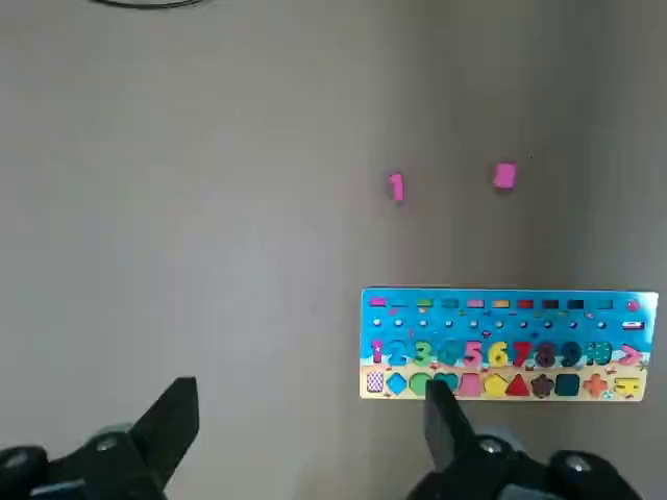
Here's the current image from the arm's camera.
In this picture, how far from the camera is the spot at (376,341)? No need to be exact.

62cm.

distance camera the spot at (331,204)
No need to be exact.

It's roughly 60cm from the lens.

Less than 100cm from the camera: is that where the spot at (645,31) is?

Yep.

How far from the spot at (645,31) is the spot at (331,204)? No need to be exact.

That's roughly 49cm.

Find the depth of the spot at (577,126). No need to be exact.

Its depth is about 57cm.

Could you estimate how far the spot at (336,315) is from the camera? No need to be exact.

Maybe 62cm.

